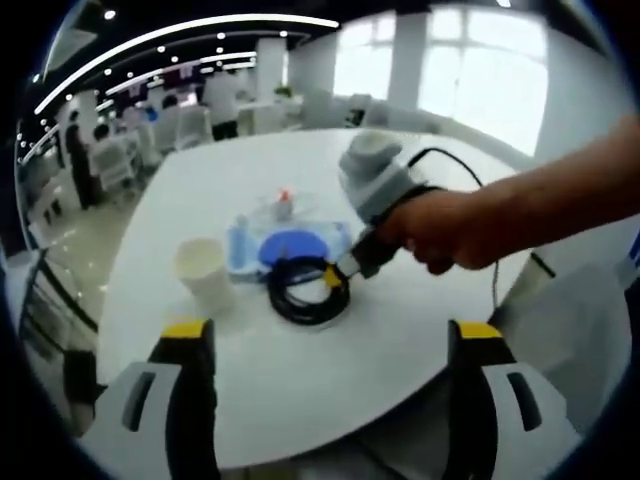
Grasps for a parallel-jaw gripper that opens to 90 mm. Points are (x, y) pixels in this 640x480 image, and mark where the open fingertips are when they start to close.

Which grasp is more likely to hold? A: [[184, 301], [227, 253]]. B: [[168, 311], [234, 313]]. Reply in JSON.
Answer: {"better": "A", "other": "misses"}

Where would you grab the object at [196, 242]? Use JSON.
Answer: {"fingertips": [[177, 289], [235, 259]]}

